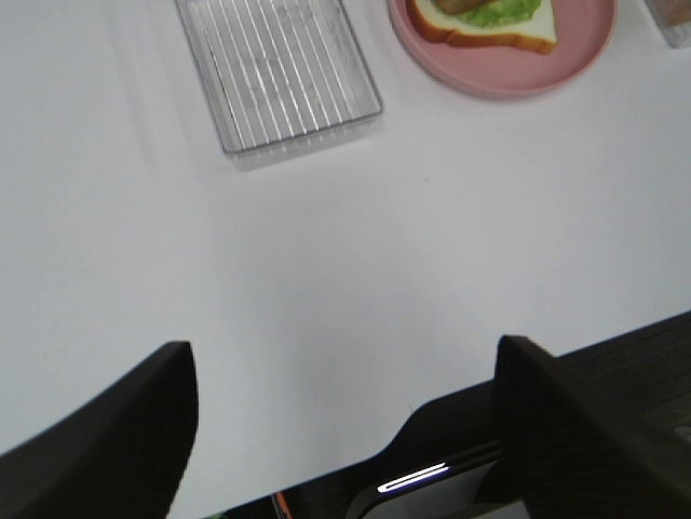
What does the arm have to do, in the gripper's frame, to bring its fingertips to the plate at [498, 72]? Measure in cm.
Right by 14.7 cm, up by 3.8 cm and forward by 40.5 cm.
